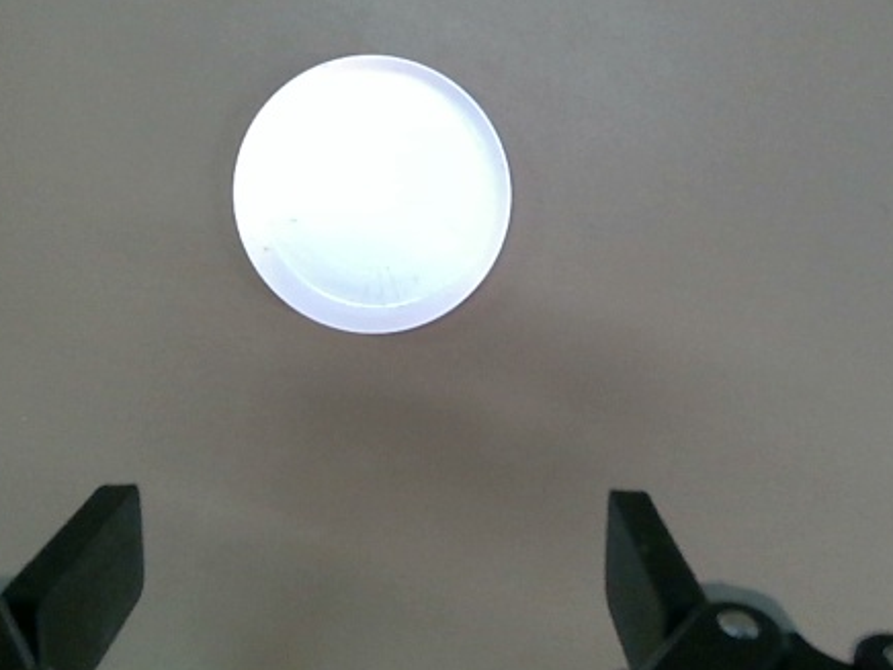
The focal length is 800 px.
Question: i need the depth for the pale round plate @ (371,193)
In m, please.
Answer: It's 0.543 metres away.

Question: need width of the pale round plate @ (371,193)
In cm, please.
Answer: Just about 18.8 centimetres.

